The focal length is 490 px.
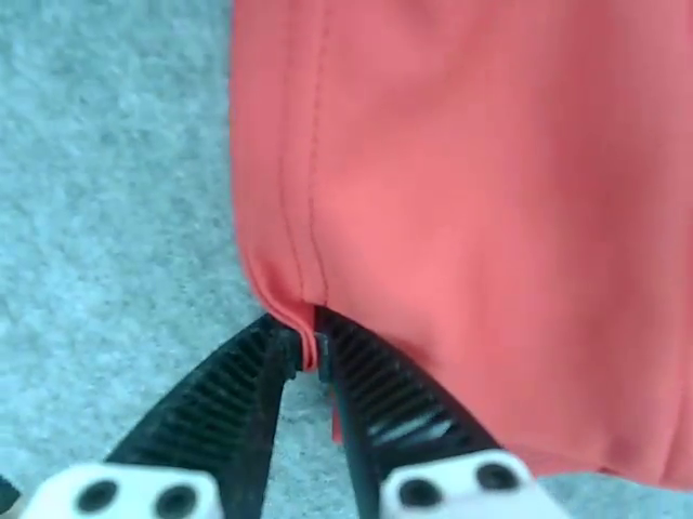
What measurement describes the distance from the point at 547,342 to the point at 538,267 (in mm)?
20

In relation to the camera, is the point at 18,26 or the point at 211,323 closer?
the point at 18,26

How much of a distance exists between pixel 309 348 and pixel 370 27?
0.225ft

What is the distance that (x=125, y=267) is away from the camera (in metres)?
0.11

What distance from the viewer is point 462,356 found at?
11.5cm

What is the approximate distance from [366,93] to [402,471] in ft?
0.21

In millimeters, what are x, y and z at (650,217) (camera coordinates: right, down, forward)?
(60, -7, 96)

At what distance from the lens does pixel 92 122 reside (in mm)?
98

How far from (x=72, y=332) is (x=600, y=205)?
0.414ft

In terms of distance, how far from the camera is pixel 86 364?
131 millimetres

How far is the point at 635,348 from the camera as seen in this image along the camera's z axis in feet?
0.35

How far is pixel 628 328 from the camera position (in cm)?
10.7

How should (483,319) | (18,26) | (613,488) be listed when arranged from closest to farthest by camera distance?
(18,26), (483,319), (613,488)

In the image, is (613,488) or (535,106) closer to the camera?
(535,106)

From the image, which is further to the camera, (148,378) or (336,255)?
(148,378)

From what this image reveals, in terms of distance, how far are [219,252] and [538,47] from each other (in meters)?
0.07

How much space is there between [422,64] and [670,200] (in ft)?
0.17

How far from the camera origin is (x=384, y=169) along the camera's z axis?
0.10 metres

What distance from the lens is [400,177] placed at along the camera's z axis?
0.10 m

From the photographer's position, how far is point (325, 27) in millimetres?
85

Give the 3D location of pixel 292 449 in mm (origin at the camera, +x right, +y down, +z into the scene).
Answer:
(-13, 56, 140)

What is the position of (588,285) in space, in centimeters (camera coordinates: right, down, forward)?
(5.3, 0.7, 10.6)

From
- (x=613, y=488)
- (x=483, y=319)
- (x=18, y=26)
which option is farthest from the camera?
(x=613, y=488)
